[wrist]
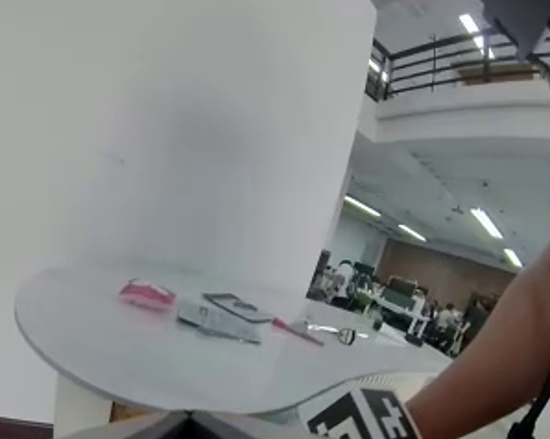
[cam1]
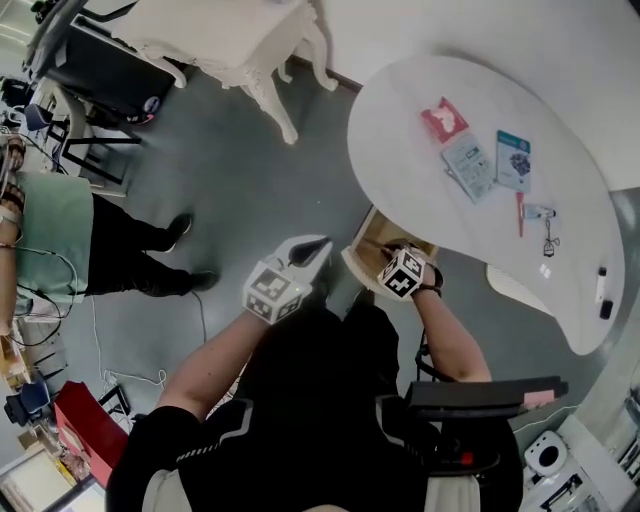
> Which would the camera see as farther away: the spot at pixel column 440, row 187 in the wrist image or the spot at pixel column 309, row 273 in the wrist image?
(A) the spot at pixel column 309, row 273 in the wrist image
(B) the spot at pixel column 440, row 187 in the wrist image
(B)
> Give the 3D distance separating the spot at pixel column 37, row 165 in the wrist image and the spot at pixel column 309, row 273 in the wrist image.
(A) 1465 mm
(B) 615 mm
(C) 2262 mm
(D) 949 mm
(D)
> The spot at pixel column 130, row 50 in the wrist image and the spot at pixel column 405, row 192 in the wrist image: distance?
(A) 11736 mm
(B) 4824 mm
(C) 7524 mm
(B)
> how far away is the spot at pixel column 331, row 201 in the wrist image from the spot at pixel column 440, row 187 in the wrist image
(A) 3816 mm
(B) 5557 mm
(A)
